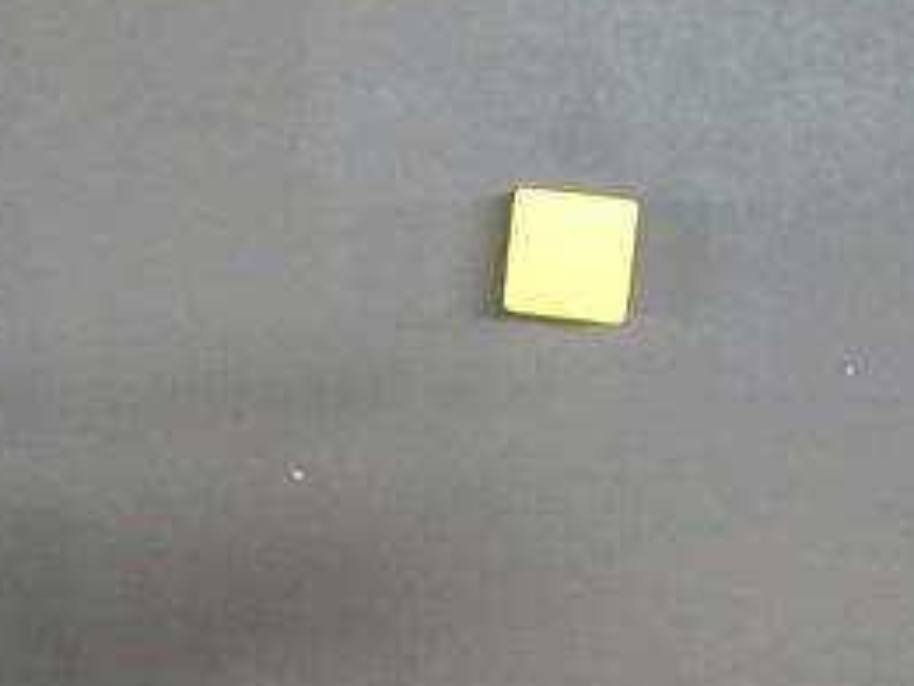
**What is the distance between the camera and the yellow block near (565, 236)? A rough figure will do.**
~0.54 m

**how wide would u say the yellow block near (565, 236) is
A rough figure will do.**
~0.05 m

